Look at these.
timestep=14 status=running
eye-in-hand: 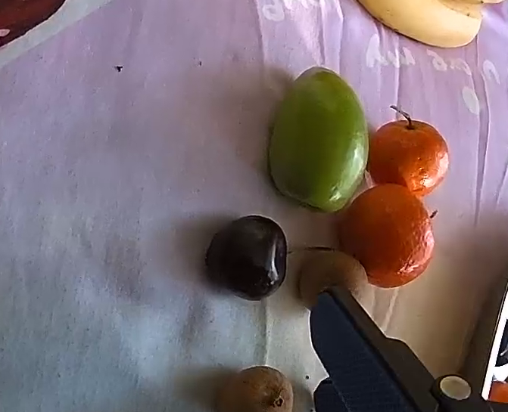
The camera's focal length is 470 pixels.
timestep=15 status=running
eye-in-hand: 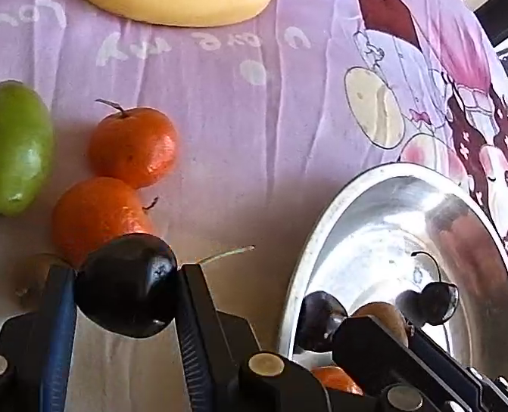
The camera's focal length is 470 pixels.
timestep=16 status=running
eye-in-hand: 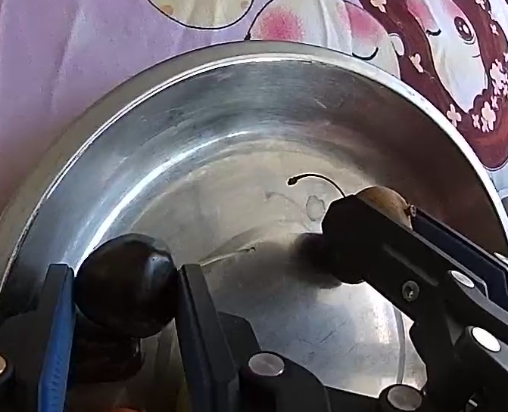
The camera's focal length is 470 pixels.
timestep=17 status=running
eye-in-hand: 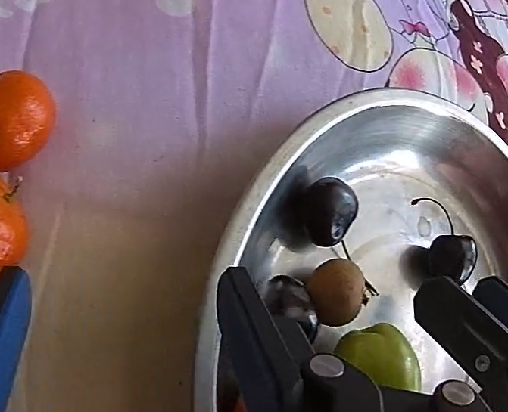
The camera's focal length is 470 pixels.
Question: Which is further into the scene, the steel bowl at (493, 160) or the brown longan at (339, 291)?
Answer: the steel bowl

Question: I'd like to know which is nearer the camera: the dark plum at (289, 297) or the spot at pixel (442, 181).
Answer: the dark plum at (289, 297)

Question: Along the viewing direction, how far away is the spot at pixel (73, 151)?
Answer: approximately 160 mm

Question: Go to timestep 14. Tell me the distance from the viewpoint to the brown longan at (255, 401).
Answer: approximately 138 mm

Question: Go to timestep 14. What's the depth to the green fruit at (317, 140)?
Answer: approximately 155 mm

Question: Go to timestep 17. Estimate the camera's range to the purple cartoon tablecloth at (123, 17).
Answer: approximately 181 mm

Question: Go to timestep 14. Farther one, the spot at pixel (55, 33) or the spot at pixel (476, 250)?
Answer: the spot at pixel (476, 250)

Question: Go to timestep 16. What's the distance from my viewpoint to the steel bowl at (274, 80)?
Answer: approximately 165 mm

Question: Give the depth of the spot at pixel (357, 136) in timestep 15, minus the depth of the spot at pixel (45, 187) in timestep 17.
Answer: 130 mm

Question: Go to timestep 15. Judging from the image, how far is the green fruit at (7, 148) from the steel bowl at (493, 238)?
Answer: approximately 307 mm

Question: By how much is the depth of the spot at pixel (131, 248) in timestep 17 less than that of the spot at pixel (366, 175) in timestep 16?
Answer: 41 mm

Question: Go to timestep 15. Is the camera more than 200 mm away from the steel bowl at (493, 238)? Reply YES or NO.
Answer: YES

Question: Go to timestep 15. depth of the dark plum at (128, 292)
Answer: approximately 110 mm

